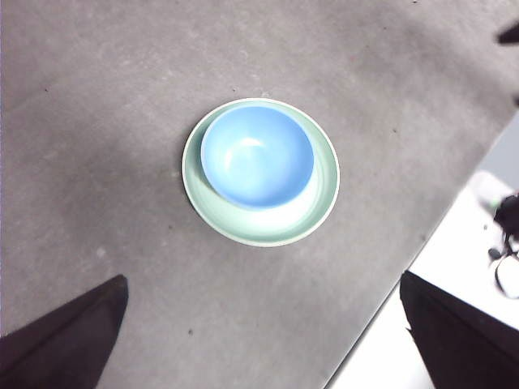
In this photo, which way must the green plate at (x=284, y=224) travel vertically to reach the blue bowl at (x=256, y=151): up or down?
Up
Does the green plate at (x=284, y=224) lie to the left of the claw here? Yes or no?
No
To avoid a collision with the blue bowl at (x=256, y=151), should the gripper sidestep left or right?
Right
